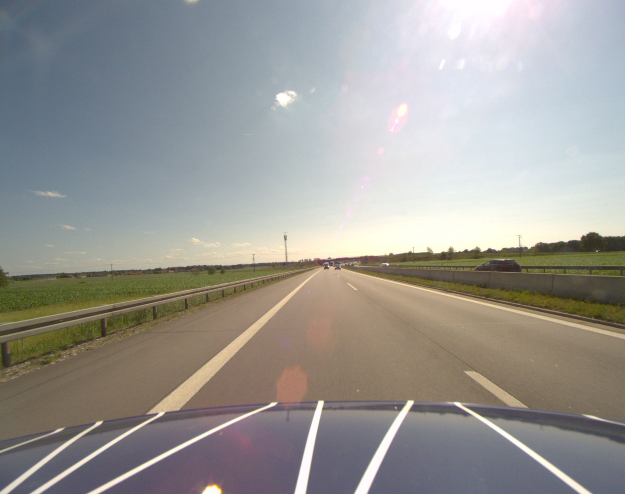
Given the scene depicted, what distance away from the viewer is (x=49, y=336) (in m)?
5.02

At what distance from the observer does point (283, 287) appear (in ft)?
67.1

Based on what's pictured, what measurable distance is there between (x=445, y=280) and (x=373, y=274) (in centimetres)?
1975

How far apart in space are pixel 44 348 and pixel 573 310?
2164 centimetres

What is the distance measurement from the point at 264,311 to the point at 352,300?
4047 millimetres

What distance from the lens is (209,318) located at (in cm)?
876

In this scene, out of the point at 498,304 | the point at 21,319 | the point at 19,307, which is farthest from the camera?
the point at 19,307

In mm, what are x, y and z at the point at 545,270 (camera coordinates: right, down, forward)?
(15835, 1613, 17406)

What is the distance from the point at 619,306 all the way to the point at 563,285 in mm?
1863

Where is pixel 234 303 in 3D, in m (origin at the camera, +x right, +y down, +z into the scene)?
(-3.58, 2.63, 12.23)

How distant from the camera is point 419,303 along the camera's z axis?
10.5 m

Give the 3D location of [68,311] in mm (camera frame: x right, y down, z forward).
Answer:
(-26264, 6985, 29015)

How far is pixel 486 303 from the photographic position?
32.9 feet

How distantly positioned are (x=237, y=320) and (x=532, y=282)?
10854 millimetres

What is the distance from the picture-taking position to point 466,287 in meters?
13.7

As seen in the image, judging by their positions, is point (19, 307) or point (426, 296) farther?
point (19, 307)

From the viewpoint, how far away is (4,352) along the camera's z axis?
14.1 feet

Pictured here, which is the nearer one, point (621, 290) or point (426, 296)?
point (621, 290)

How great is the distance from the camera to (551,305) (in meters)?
7.99

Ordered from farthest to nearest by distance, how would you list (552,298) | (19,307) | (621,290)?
(19,307) > (552,298) > (621,290)

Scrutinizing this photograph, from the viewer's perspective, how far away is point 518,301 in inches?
353

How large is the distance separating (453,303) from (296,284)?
14732 mm

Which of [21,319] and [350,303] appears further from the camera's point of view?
[21,319]
